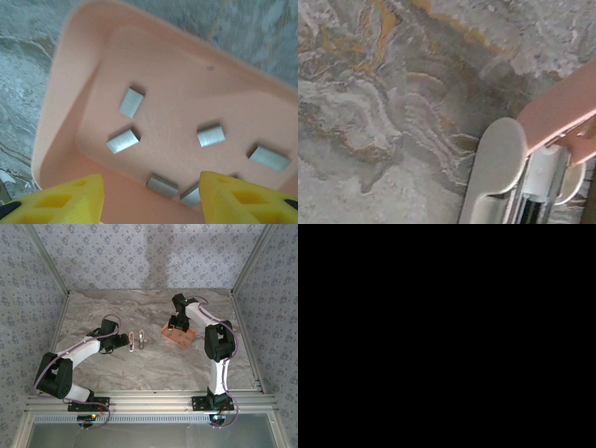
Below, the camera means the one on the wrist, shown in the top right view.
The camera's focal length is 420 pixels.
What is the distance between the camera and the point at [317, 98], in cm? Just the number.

13.0

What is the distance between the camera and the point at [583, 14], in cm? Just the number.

17.5

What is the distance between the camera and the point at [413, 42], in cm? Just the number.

14.4

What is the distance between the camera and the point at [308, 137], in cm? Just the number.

13.0

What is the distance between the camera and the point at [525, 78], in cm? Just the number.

16.5

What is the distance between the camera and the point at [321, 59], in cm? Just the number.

13.0

